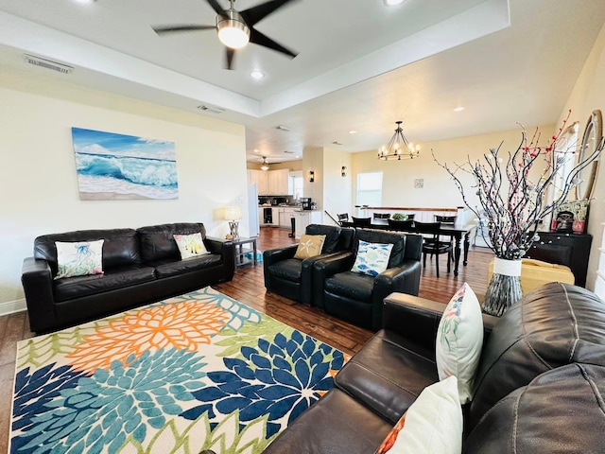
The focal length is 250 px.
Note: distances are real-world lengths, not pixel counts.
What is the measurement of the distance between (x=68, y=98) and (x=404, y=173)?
718 cm

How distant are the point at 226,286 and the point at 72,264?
5.79 ft

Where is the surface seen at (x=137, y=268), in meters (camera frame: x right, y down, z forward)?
(-2.05, 0.51, 3.08)

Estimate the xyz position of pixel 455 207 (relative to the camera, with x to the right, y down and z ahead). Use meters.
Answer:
(3.93, -0.50, 6.40)

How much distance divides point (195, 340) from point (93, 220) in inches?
96.2

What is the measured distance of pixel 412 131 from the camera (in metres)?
5.63

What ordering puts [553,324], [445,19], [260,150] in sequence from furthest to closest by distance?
[260,150] > [445,19] > [553,324]

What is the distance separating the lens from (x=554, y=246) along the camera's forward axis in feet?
8.50

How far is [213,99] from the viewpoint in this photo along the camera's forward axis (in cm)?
374

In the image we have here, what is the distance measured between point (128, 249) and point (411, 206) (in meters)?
6.71

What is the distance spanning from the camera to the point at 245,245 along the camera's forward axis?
19.0 feet

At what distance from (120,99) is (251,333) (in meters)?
3.67

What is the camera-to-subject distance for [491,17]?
7.04ft

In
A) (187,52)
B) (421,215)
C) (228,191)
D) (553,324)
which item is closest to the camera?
(553,324)

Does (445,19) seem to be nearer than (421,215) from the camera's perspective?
Yes

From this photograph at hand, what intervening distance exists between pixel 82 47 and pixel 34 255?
236 cm

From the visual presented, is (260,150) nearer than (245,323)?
No

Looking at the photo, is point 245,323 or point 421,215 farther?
point 421,215

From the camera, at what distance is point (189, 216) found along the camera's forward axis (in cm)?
431

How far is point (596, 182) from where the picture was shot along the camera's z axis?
7.46ft

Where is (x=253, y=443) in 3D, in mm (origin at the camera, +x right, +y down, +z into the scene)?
(-268, 1187, 1365)

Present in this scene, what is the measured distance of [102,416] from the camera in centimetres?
154

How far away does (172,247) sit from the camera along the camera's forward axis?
12.1 feet
